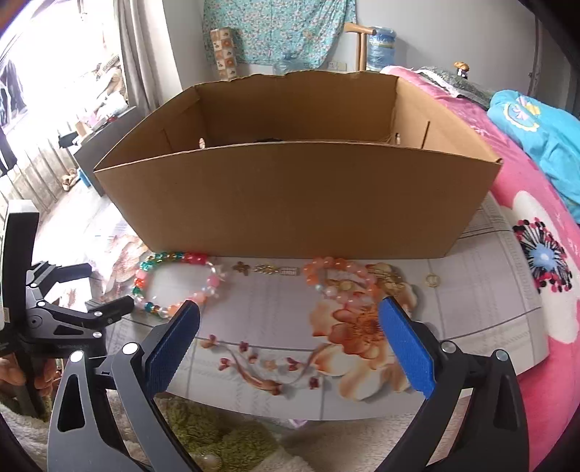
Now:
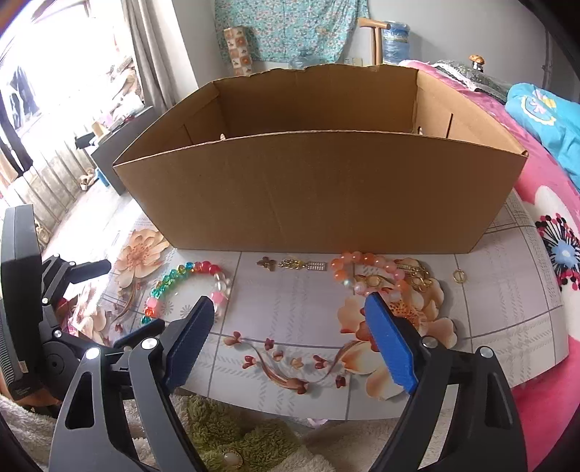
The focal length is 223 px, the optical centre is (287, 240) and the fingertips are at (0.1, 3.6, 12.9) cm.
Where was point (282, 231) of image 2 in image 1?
[254, 237]
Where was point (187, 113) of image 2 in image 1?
[168, 118]
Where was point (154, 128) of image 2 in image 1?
[134, 133]
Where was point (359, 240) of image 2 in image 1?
[329, 245]
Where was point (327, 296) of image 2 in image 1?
[299, 300]
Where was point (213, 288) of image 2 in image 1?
[189, 292]
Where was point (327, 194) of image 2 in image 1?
[297, 202]
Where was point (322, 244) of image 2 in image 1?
[292, 249]
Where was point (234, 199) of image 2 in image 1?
[208, 207]
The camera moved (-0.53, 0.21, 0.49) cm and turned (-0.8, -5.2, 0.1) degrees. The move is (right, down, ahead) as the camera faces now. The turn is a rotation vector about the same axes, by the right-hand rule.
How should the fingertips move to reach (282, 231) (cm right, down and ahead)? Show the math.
In image 1: (254, 237)
Lens distortion: small
Without the rotation = (254, 237) rotated by (0.8, 5.2, -0.1) degrees = (274, 234)
Parallax in x = 274 − 282 = -8 px, too small to triangulate
Depth ≈ 16.6 cm
Right of the camera = (x − centre x) × depth / focal length = (282 − 287) × 16.6 / 223 = -0.4 cm
Down from the camera = (y − centre y) × depth / focal length = (231 − 240) × 16.6 / 223 = -0.7 cm
Offset = (right, down, depth) − fingertips = (-0.4, -0.7, 16.6) − (0.1, 3.6, 12.9) = (-0.5, -4.3, 3.7) cm
Between the fingers? no
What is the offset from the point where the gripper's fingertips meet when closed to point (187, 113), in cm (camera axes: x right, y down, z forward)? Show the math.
In image 1: (168, 118)
Lens distortion: too large to triangulate
Depth ≈ 21.0 cm
Right of the camera ≈ -11.6 cm
Down from the camera ≈ -14.8 cm
Offset = (right, down, depth) − fingertips = (-11.6, -14.8, 21.0) − (0.1, 3.6, 12.9) = (-11.7, -18.4, 8.1) cm
Between the fingers? no
